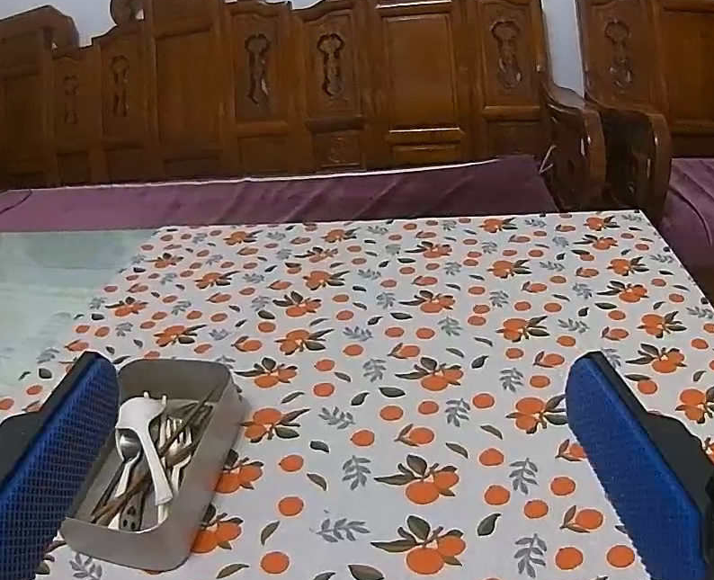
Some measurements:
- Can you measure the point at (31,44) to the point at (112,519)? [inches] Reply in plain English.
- Straight-line distance, the point at (31,44) to the point at (112,519): 72.8 inches.
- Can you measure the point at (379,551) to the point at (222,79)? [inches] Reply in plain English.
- Straight-line distance, the point at (379,551) to the point at (222,79): 57.3 inches.
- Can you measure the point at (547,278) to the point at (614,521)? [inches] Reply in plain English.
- Straight-line distance, the point at (547,278) to the point at (614,521): 15.0 inches.
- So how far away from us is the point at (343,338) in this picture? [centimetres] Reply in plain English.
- From the viewpoint of this photo, the point at (343,338) is 63.3 centimetres away.
